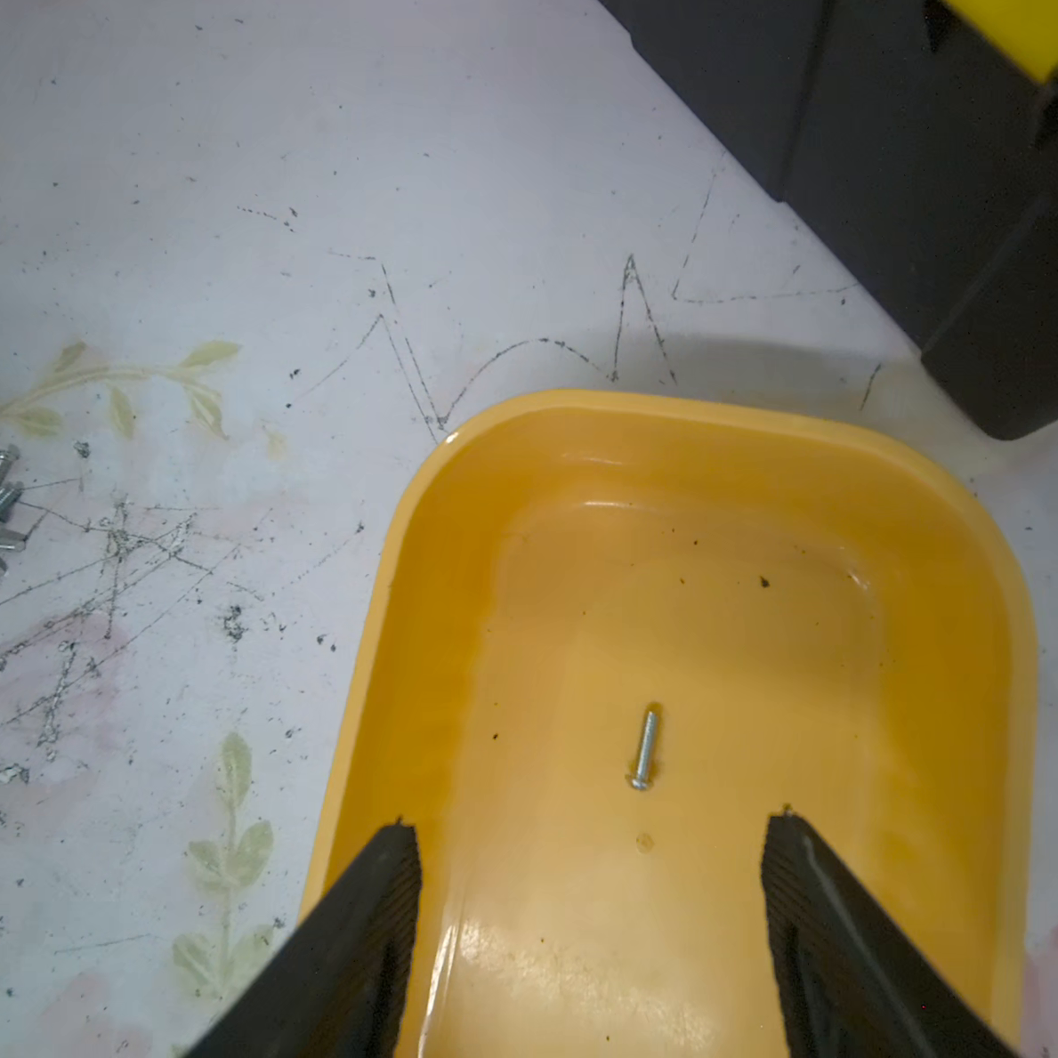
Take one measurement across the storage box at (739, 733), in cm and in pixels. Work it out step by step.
True size ≈ 16.6 cm
Edge pixels: (343, 718), (1033, 745)
Size in pixels = √((1033 - 343)² + (745 - 718)²) = 691 px
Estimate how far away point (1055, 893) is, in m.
0.18
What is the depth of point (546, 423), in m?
0.17
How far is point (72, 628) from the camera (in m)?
0.25
